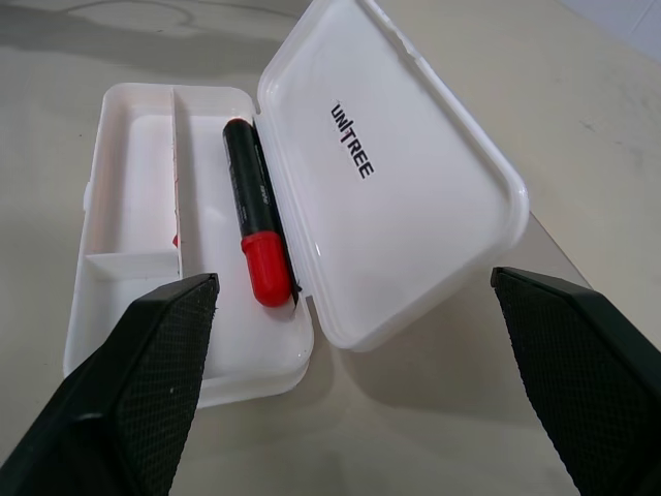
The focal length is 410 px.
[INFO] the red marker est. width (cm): 1.7
